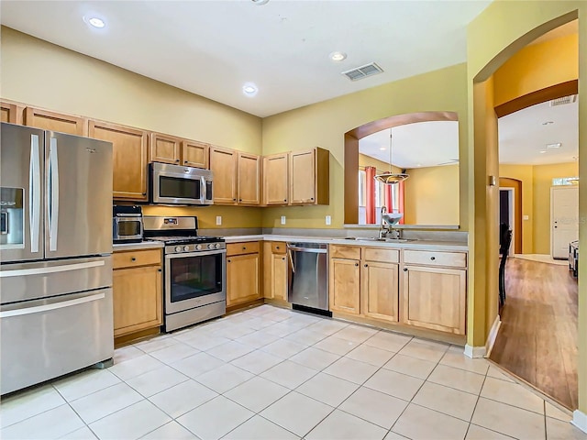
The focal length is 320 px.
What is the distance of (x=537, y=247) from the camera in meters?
9.47

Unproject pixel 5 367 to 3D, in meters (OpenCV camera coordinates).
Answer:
(-1.85, 0.94, 2.05)

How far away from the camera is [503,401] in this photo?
6.81 feet

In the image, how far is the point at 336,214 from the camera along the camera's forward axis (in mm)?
4293

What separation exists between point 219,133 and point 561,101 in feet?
14.5

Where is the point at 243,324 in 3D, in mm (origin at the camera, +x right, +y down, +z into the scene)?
(-569, 1184, 3635)

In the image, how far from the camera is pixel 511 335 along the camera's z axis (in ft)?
10.9

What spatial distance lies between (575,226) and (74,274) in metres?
11.5

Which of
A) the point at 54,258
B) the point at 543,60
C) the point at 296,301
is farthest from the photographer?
the point at 296,301

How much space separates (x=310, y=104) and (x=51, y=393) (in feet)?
13.5

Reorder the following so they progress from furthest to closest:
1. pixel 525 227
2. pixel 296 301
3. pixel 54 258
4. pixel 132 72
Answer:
pixel 525 227 > pixel 296 301 > pixel 132 72 > pixel 54 258

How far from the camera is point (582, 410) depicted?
5.95 feet

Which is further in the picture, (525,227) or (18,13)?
(525,227)

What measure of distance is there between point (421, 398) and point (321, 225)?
2.62 metres

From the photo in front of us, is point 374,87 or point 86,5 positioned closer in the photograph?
point 86,5

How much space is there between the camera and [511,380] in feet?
7.73

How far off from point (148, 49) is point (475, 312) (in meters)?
3.84

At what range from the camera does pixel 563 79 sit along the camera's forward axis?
2.75 m

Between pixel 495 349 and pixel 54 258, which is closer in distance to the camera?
pixel 54 258

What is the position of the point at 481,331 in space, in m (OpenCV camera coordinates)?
(1.64, 0.97, 2.79)

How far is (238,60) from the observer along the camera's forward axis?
327 cm

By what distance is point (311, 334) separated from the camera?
332cm

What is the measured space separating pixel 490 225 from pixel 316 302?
2055mm
